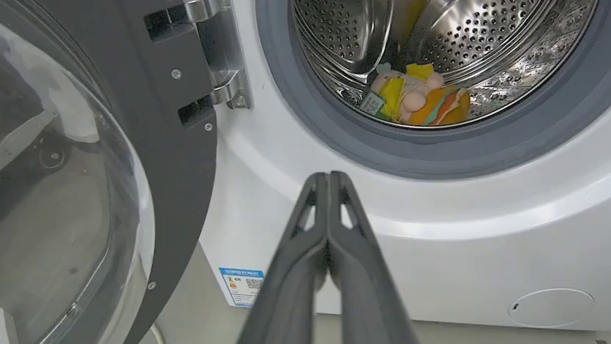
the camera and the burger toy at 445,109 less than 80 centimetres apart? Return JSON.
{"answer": true}

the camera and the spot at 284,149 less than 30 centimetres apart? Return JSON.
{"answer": false}

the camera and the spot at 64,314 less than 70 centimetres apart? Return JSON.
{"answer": true}

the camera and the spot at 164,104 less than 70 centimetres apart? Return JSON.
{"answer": true}

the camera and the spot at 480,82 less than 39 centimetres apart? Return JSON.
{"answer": false}

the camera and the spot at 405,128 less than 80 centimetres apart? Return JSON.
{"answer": true}

